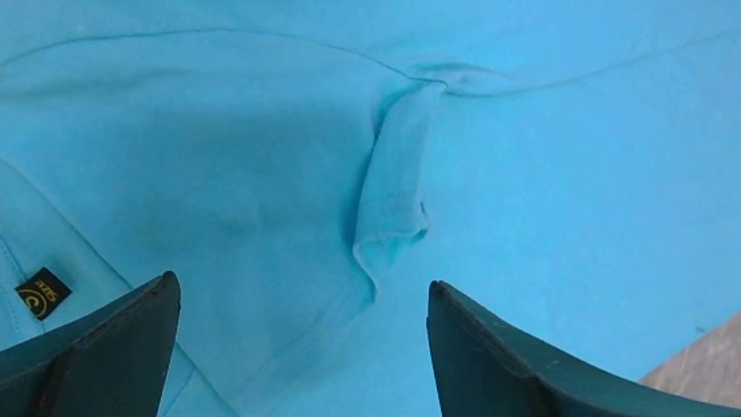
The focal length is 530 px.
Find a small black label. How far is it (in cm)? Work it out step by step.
Position in the image: (43, 292)
Endpoints: (28, 306), (56, 278)
Apparent size = √((56 - 28)² + (306 - 278)²) = 40 px
Real size ≈ 1.5 cm
Distance = focal length · real size / apparent size = 530 · 1.5 / 40 = 19.9 cm
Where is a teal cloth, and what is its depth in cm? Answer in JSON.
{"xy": [316, 121], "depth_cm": 24.6}
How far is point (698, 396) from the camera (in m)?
0.44
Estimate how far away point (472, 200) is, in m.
0.30
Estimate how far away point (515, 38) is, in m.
0.29
